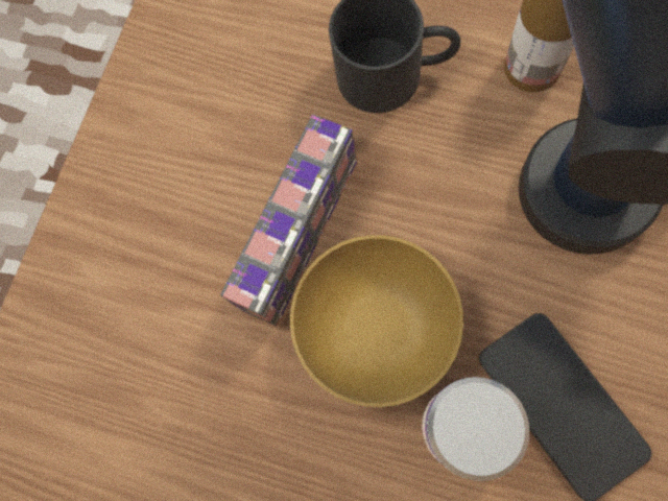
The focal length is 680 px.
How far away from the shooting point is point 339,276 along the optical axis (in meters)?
0.627

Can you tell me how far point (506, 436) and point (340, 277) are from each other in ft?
0.695

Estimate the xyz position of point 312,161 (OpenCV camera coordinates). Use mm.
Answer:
(-19, -78, 592)

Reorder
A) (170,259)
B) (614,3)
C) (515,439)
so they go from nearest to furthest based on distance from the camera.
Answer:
1. (614,3)
2. (515,439)
3. (170,259)

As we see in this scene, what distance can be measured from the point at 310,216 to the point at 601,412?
304 mm

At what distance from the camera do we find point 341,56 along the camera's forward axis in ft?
1.989

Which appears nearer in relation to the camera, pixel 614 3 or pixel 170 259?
pixel 614 3

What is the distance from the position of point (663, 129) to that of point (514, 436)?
23.4cm

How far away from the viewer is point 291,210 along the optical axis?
58.3 centimetres

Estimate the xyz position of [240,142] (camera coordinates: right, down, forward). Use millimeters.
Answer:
(-96, -111, 690)

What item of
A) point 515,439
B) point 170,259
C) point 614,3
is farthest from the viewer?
point 170,259

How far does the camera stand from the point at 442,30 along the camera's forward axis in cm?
61.7

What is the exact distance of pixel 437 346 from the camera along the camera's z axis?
60.0 cm

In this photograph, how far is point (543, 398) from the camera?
0.594 meters

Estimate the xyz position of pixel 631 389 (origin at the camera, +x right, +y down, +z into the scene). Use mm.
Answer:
(262, 123, 597)

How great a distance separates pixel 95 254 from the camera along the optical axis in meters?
0.673

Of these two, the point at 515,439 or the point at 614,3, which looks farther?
the point at 515,439

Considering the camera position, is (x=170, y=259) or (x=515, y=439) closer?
(x=515, y=439)

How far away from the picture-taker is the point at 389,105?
672 mm

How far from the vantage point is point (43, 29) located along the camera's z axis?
60.47 inches

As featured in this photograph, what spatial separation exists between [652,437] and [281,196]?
1.257 feet

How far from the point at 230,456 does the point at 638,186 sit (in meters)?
0.410

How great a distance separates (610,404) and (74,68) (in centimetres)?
134.1
